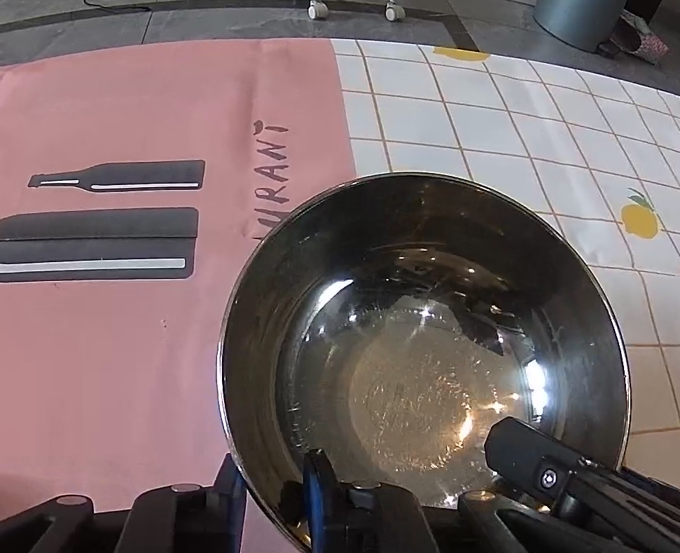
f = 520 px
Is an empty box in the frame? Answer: No.
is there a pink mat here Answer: Yes.
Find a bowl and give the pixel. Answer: 426,356
